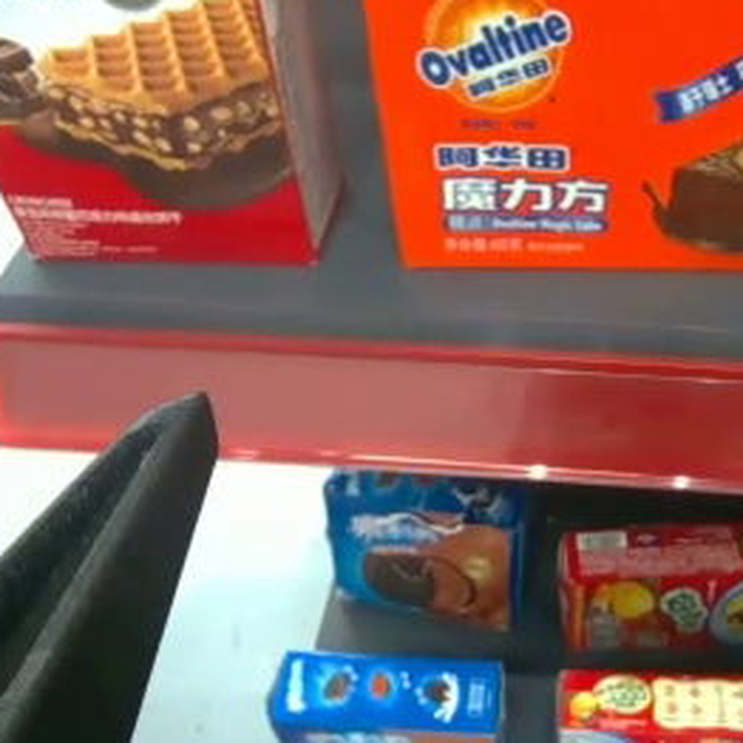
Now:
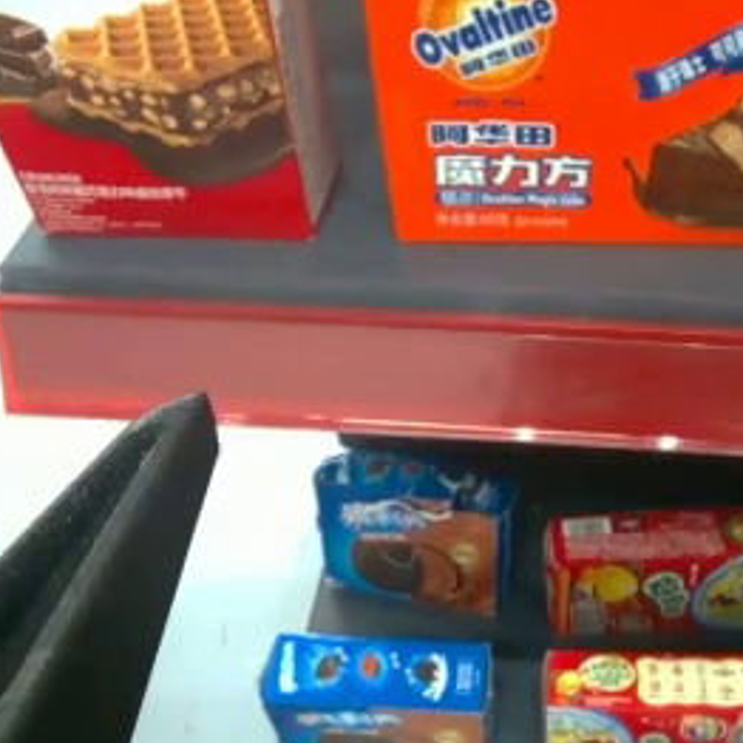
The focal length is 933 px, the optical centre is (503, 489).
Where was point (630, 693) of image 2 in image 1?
[647, 715]
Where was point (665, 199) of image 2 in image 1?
[686, 225]
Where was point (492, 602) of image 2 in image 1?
[505, 616]
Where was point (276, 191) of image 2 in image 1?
[276, 215]
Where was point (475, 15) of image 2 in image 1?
[484, 33]
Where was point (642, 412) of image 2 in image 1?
[658, 450]
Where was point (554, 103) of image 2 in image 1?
[568, 125]
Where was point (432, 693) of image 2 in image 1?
[443, 714]
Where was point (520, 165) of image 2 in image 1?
[532, 189]
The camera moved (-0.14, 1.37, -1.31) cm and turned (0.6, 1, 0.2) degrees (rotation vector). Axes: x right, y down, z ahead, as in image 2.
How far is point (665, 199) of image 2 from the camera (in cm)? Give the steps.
Same point in image 1: (686, 225)
Lens distortion: small
Without the rotation = (686, 225) rotated by (-0.6, -1, -0.2) degrees = (668, 236)
Shift in y = 236 - 199 = 37 px
Pixels from centre = 236 - 489 = -253 px
Depth = (focal length * move down - pixels from centre * move ahead) / shift = (933 * 1.37 - (-253) * (-1.31)) / 37 = (1278.21 - 331.43) / 37 = 946.78 / 37 = 25.6 cm
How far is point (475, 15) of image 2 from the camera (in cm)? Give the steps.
Same point in image 1: (484, 33)
Lens distortion: small
Without the rotation = (484, 33) rotated by (-0.6, -1, -0.2) degrees = (466, 45)
Shift in y = 45 - 15 = 30 px
Pixels from centre = 45 - 489 = -444 px
Depth = (focal length * move down - pixels from centre * move ahead) / shift = (933 * 1.37 - (-444) * (-1.31)) / 30 = (1278.21 - 581.64) / 30 = 696.57 / 30 = 23.2 cm
